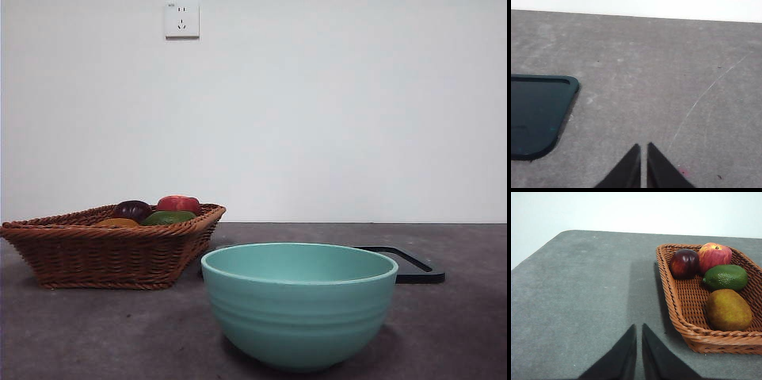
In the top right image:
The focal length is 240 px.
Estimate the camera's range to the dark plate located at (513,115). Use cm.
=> 31.6 centimeters
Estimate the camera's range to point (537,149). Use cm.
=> 26.6 centimeters
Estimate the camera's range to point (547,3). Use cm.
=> 68.4 centimeters
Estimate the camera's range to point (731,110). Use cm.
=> 34.8 centimeters
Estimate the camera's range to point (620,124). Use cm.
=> 31.5 centimeters
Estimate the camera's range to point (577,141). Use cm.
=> 28.7 centimeters
